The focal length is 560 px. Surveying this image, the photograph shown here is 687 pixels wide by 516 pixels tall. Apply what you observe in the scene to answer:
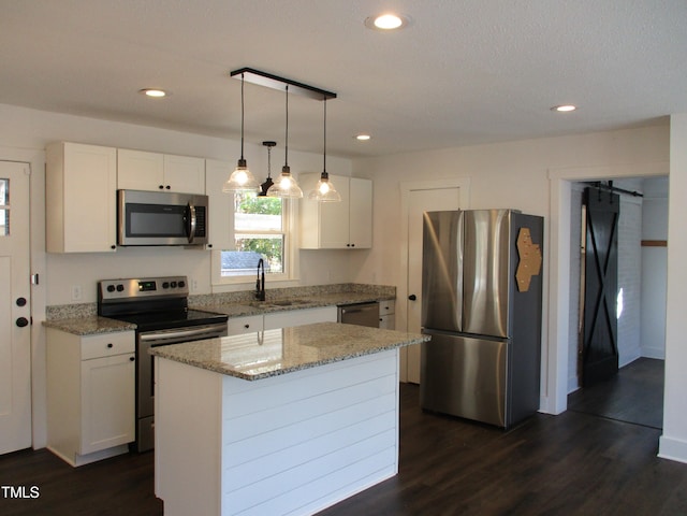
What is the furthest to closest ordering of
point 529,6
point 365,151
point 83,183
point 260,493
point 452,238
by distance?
point 365,151 → point 452,238 → point 83,183 → point 260,493 → point 529,6

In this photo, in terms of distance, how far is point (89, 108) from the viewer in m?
3.83

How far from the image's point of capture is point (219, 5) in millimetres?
2143

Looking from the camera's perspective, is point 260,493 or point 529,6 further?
point 260,493

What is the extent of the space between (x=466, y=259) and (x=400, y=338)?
1.46m

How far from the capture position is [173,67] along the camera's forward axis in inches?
115

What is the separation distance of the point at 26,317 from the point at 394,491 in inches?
108

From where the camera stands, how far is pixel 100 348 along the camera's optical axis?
3.64 metres

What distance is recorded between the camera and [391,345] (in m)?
3.14

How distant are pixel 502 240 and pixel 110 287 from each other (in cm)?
303

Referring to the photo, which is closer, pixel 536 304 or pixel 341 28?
pixel 341 28

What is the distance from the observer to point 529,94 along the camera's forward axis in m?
3.38

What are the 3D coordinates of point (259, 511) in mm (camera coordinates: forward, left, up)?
(2699, 407, -1220)

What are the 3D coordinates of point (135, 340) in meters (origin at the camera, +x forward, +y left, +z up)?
(3.78, 1.41, -0.56)

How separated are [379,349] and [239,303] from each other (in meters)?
2.35

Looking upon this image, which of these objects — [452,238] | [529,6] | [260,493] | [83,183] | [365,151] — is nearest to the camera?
[529,6]

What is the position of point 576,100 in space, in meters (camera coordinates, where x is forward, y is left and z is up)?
(3.50, -1.46, 0.98)

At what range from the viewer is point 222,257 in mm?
5109

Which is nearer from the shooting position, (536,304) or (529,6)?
(529,6)

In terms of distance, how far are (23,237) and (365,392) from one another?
259 centimetres

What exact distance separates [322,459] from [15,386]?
2.32 meters

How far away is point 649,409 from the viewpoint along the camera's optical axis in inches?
196

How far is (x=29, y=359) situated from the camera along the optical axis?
391 cm
